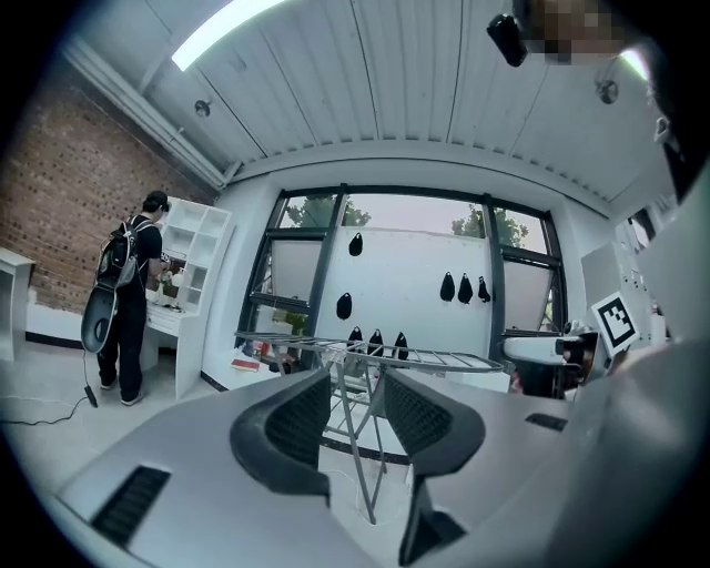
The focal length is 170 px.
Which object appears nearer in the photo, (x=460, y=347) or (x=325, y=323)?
(x=460, y=347)

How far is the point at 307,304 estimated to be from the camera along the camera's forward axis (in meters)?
1.619

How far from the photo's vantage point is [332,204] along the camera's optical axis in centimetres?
201.1

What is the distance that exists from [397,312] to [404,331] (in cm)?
18.1

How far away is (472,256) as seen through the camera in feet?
4.860

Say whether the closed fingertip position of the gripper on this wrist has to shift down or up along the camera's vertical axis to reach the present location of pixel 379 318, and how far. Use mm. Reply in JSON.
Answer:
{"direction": "down", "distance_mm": 243}

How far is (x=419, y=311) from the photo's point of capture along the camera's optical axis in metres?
1.475

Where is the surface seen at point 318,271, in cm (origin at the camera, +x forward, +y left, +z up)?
(168.4, 42.5, 16.0)

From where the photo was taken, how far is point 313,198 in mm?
2115

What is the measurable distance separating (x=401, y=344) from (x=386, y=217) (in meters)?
1.329

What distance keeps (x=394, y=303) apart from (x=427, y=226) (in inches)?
35.35

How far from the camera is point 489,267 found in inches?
55.87

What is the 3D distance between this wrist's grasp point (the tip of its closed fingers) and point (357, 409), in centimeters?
137.1

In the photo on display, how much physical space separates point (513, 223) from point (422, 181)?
1.172m

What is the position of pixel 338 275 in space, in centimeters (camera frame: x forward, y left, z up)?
(171.2, 22.3, 11.5)

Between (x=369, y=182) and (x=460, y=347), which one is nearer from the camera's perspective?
(x=460, y=347)

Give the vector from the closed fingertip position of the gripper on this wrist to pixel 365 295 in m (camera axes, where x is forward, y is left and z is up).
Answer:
(1.500, -0.038, -0.031)

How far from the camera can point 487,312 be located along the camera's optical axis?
4.390ft

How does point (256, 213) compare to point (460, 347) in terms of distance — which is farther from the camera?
point (256, 213)

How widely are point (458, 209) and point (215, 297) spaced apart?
9.631 feet

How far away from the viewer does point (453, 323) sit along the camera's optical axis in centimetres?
138.9

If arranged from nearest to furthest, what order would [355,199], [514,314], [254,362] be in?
[514,314], [254,362], [355,199]

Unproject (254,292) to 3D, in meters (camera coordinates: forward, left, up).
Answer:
(1.816, 1.263, -0.064)

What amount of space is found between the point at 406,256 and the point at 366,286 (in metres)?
0.493

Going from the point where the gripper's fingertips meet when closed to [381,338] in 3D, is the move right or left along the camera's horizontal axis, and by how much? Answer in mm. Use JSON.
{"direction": "right", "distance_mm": 175}

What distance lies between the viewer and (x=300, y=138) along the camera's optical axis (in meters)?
1.567

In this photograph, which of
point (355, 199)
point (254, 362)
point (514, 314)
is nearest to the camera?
point (514, 314)
